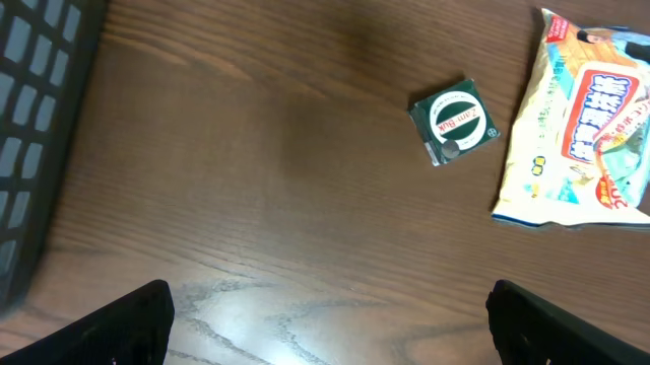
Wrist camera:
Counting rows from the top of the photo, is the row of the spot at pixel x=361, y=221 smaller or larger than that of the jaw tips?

smaller

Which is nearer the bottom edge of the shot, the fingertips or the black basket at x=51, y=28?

the fingertips

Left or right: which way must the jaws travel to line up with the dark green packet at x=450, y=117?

right

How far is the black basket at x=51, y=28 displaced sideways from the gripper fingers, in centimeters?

19.4 cm left

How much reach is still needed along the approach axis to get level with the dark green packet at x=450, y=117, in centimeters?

22.8 cm

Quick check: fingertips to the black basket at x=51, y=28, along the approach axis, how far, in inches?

7.2 in

